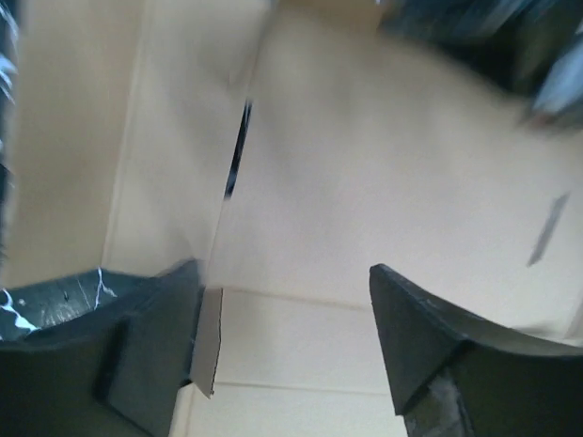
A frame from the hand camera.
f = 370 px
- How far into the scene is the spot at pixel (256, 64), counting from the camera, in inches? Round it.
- Roughly 9 inches
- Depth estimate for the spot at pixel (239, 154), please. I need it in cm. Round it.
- Roughly 25 centimetres
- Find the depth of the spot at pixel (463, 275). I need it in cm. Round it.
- Roughly 29 centimetres
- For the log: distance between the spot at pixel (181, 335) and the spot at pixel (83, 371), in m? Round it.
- Roughly 0.05 metres
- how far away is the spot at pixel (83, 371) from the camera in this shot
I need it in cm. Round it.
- Roughly 6 centimetres
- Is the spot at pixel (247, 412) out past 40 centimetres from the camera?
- No
